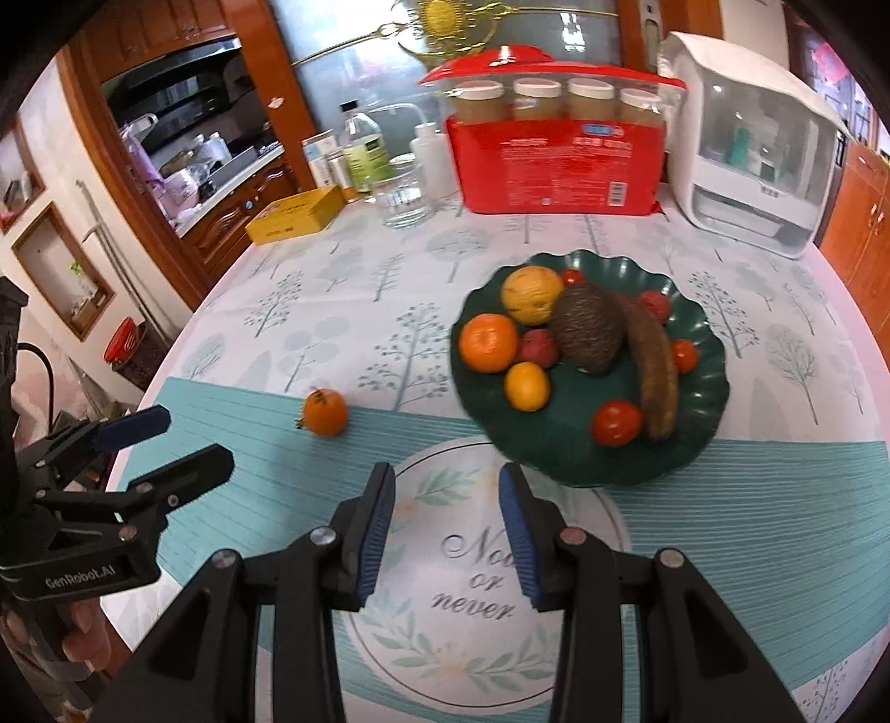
Seen from the camera, the offset of the fruit @ (489, 337) from the red tomato @ (616, 425) is 8cm to the left, 6cm up and 4cm forward.
Measured along the camera's axes, the move that sends the green plate @ (551, 440) to where the red tomato @ (616, 425) is comes to 4cm to the right, 1cm up and 2cm back.
Vertical direction in the photo, the fruit @ (489, 337) to the red pack: up.
the depth move for the green plate @ (551, 440) to reach the red pack, relative to the camera, is farther
